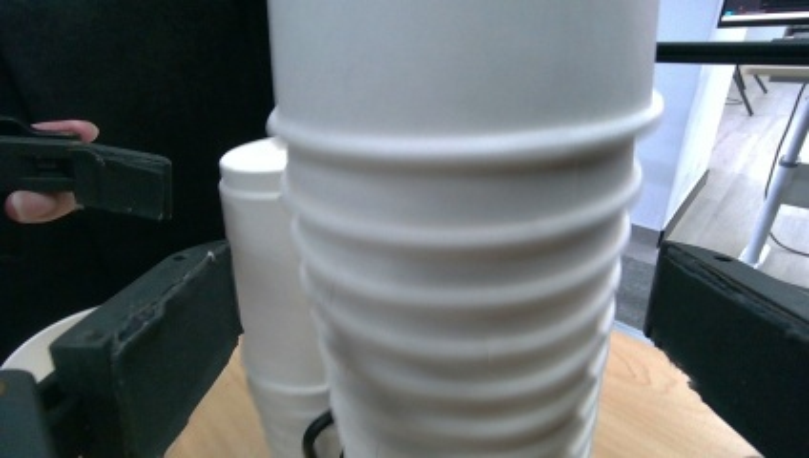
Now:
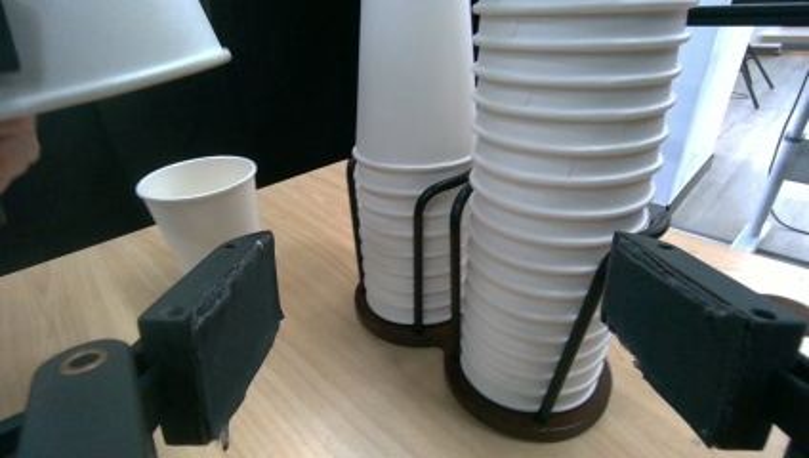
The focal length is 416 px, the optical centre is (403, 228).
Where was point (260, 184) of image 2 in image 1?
hidden
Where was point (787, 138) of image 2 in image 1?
[781, 162]
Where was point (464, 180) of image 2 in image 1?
hidden
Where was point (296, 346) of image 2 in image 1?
out of view
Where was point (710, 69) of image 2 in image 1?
[699, 91]
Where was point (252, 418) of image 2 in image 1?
out of view
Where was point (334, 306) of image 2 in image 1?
out of view
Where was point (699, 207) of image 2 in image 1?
[695, 228]
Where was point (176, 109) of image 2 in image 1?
hidden
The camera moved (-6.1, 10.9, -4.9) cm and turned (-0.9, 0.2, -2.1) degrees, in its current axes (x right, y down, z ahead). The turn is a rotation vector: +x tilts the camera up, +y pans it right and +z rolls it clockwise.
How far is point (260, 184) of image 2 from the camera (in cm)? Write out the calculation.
In image 1: hidden, so can't triangulate
Estimated depth ≈ 132.2 cm
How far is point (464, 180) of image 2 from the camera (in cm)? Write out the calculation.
In image 1: hidden, so can't triangulate
Estimated depth ≈ 25.4 cm
